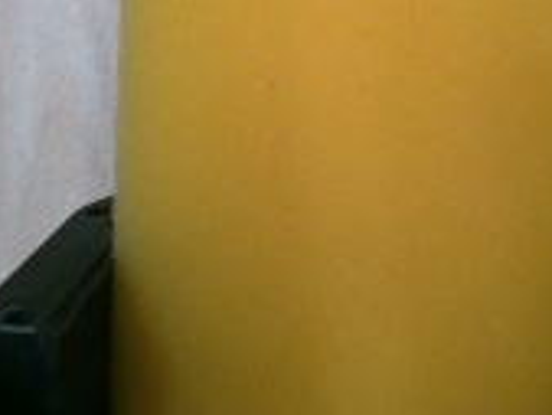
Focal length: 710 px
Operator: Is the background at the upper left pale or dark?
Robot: Pale
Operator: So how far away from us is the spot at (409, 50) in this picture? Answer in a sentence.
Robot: The range from the camera to the spot at (409, 50) is 67 millimetres.
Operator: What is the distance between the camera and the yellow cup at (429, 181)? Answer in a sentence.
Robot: Relative to the camera, the yellow cup at (429, 181) sits at a depth of 67 millimetres.
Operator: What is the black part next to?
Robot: A large yellow object
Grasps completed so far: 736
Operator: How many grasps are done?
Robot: 736 grasps
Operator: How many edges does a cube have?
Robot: A cube has twelve edges.
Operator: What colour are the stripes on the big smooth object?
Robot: It has no stripes; its surface is plain.
